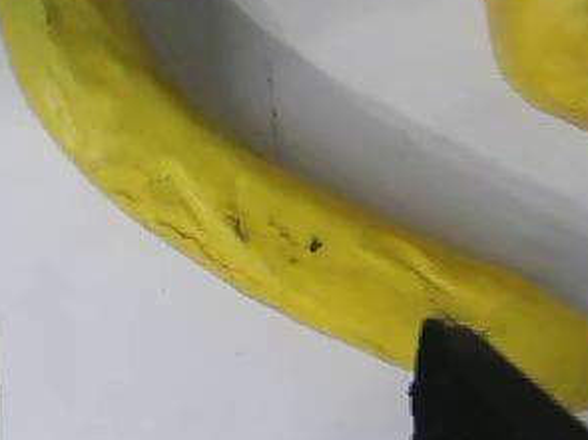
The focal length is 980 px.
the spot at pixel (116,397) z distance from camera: 28.8 cm
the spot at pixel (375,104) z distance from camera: 27.4 cm
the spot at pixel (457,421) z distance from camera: 10.3 cm
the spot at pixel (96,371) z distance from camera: 28.9 cm
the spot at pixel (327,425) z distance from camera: 28.1 cm
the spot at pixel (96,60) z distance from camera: 24.4 cm
